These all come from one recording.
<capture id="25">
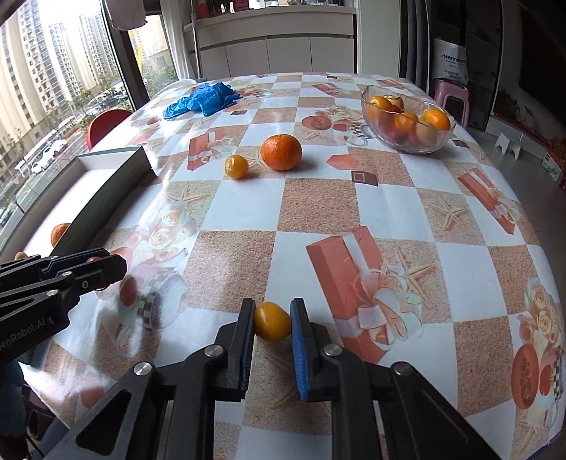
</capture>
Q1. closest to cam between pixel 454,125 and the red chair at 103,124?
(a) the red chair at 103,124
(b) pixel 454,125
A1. (b) pixel 454,125

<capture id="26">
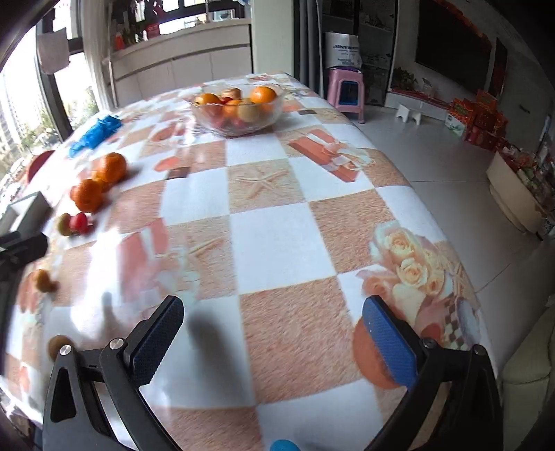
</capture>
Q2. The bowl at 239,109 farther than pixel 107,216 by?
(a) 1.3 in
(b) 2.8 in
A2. (a) 1.3 in

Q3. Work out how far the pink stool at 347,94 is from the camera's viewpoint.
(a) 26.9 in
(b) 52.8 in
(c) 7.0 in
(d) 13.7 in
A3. (b) 52.8 in

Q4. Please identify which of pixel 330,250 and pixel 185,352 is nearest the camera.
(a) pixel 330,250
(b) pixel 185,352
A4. (b) pixel 185,352

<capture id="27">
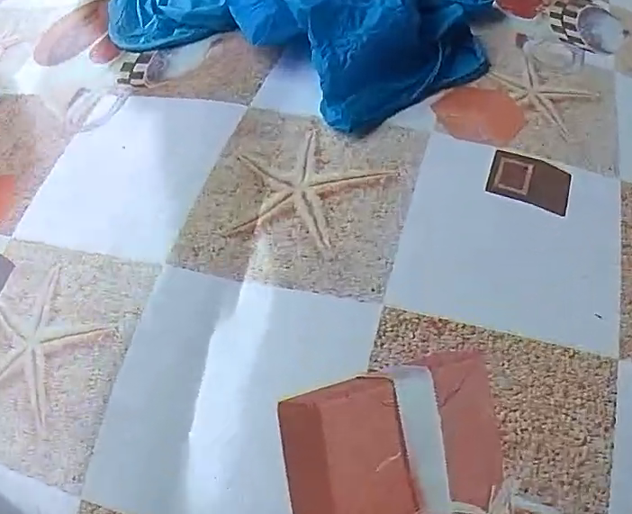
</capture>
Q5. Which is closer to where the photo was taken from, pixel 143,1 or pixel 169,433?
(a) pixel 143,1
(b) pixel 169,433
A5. (b) pixel 169,433

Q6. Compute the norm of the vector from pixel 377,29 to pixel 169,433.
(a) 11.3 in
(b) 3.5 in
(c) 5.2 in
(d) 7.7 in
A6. (c) 5.2 in

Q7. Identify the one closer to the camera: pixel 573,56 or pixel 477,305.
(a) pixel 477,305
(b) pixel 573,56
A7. (a) pixel 477,305

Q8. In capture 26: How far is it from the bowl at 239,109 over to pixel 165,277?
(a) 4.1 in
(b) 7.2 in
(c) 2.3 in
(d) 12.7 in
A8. (b) 7.2 in

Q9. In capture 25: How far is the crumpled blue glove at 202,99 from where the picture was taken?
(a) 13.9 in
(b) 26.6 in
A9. (a) 13.9 in

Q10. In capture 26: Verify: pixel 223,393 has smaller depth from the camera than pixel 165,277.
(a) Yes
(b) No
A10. (a) Yes

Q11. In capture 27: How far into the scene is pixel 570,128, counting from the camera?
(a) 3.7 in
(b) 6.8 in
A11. (b) 6.8 in

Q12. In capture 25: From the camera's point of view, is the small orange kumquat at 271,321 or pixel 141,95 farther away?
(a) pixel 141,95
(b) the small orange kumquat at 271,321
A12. (a) pixel 141,95

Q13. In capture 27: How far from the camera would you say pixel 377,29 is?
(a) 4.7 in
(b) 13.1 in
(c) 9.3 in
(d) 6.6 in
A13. (d) 6.6 in

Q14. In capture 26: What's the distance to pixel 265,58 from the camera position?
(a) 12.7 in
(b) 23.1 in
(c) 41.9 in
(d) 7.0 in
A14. (c) 41.9 in

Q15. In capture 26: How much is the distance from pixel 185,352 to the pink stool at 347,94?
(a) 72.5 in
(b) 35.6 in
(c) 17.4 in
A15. (a) 72.5 in

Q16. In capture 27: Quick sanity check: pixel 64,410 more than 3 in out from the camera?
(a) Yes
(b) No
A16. (a) Yes

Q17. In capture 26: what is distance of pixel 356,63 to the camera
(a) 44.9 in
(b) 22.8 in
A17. (a) 44.9 in

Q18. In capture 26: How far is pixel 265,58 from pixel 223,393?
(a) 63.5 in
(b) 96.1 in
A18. (a) 63.5 in

